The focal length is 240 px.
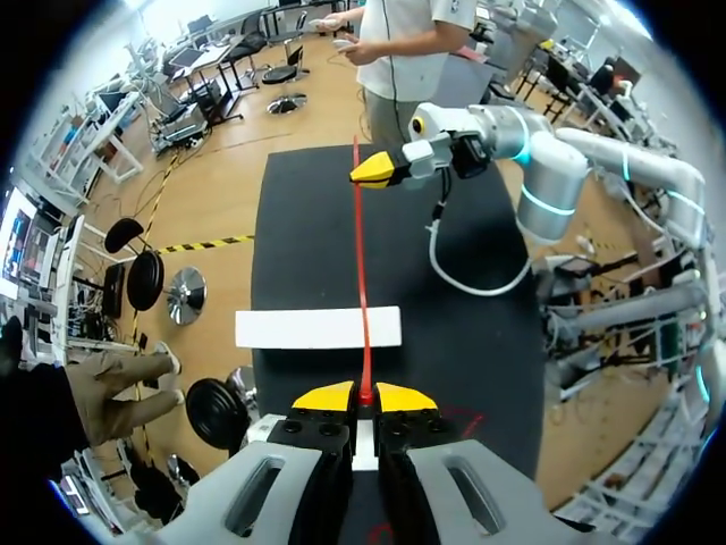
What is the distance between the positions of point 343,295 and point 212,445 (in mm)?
908

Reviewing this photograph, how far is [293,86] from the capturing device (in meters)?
1.794

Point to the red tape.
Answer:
[361,285]

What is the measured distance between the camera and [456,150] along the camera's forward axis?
272mm

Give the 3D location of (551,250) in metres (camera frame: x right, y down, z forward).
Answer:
(1.396, -0.229, 1.433)

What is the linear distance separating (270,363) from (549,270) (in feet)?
4.256

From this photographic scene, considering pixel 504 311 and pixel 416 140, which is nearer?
pixel 416 140

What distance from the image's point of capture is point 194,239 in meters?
1.332

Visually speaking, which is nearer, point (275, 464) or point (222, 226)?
point (275, 464)

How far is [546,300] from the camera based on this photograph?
1.007 metres

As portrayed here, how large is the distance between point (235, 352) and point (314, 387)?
3.270 feet

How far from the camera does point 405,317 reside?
0.490 meters

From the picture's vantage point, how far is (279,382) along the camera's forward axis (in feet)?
1.459

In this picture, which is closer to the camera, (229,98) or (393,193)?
(393,193)

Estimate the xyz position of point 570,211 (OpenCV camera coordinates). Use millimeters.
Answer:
(320, -109, 270)

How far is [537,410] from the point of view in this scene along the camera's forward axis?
0.437 m

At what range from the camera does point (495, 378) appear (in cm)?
46.1

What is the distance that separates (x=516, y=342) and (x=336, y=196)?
0.559 meters
